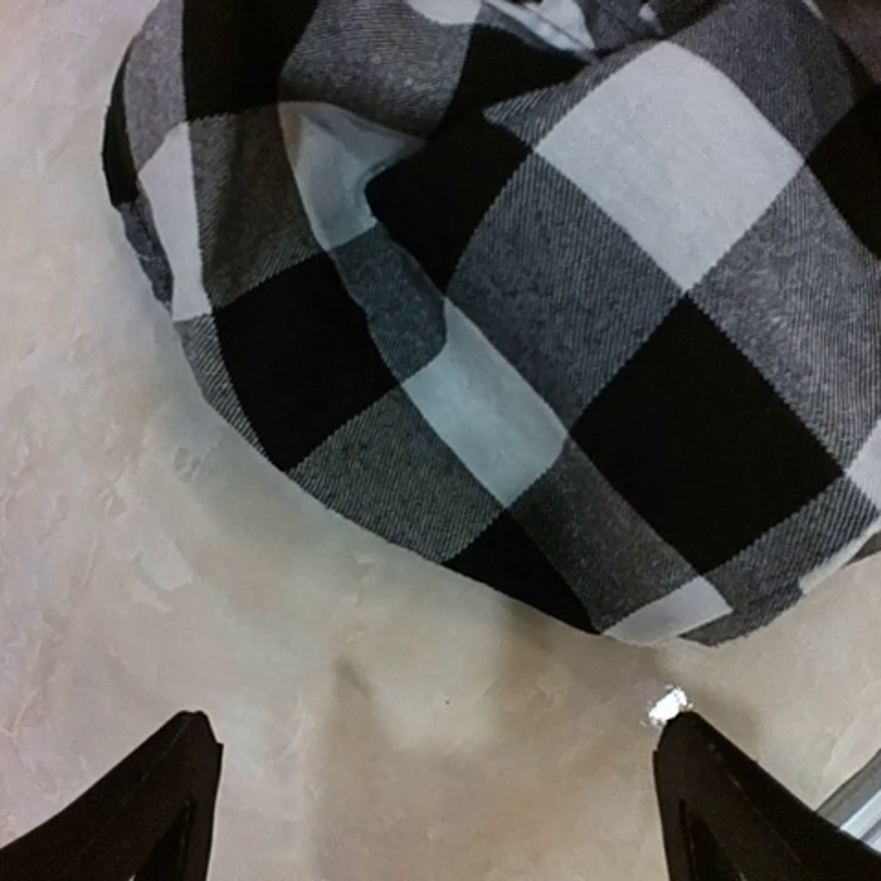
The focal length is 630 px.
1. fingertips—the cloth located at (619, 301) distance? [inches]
roughly 3.3 inches
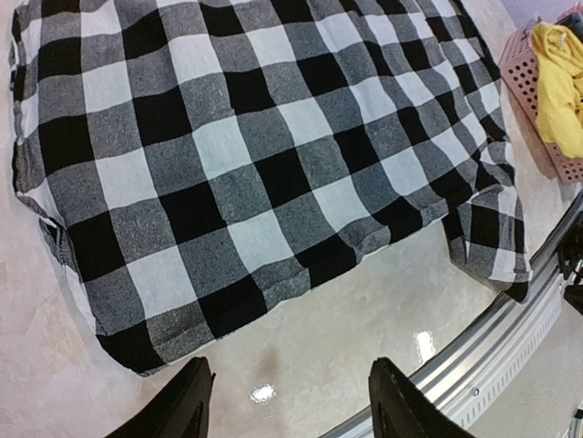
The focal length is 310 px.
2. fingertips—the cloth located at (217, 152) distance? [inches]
roughly 6.8 inches
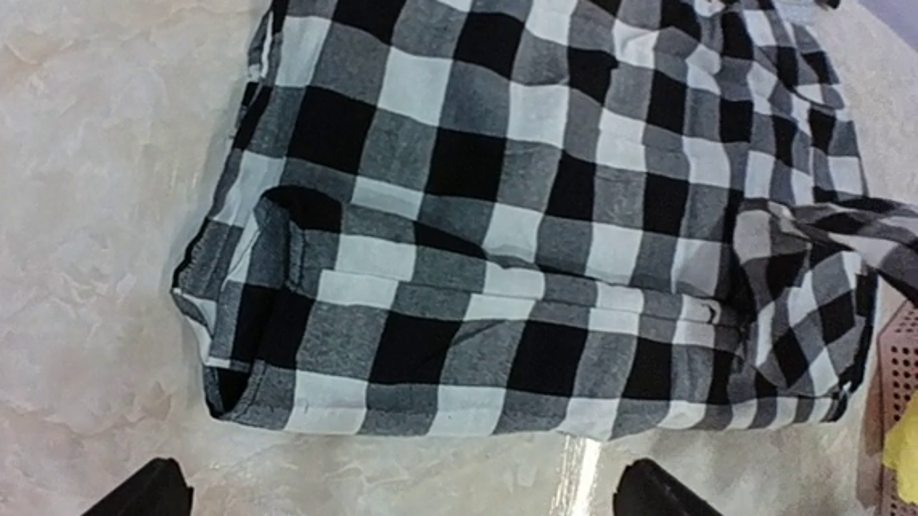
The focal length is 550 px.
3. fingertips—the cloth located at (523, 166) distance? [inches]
roughly 9.1 inches
